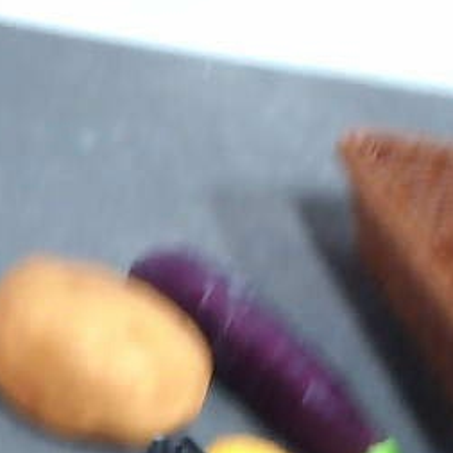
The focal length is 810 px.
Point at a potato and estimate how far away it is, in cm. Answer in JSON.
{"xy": [94, 353], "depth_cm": 29.2}
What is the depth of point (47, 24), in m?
0.698
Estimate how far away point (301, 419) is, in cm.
33.2
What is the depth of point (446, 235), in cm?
54.4
